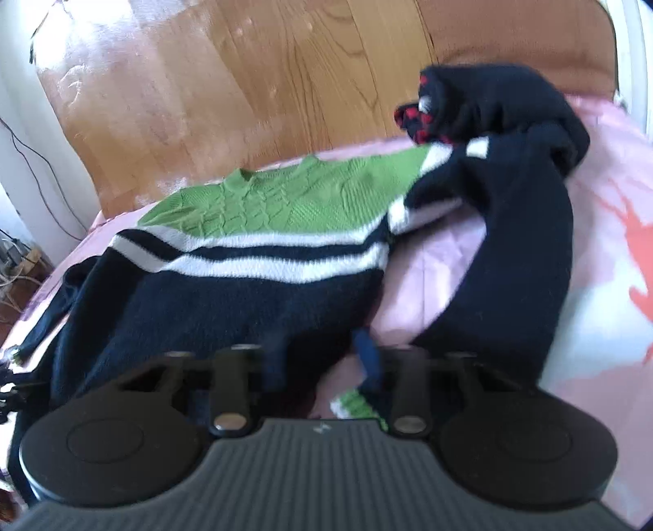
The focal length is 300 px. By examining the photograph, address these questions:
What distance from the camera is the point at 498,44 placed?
0.796ft

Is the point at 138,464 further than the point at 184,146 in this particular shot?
No

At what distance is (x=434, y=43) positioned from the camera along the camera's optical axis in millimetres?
273

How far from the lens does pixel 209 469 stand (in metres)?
0.04

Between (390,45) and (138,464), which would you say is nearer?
(138,464)

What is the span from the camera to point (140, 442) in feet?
0.15

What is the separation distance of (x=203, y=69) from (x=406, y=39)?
12.07 inches

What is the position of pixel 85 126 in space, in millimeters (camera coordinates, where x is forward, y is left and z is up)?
(490, 543, 334)

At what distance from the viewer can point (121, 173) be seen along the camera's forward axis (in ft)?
1.85

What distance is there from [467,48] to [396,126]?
0.504 ft

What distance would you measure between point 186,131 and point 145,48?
0.18 metres

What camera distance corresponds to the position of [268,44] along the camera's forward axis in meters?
0.33

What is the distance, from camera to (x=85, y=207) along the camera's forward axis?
25.96 inches

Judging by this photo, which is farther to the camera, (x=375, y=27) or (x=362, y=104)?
(x=362, y=104)

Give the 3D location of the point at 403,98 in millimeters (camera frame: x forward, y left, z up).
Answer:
(334, -116, 222)

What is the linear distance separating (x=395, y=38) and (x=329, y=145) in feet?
0.61

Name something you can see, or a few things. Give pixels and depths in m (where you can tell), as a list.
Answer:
- pink sheet [441,261]
- wooden headboard [244,82]: 0.376 m
- green-and-white cuff [355,404]
- small knitted sweater [261,302]

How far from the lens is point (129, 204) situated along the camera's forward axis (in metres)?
0.61
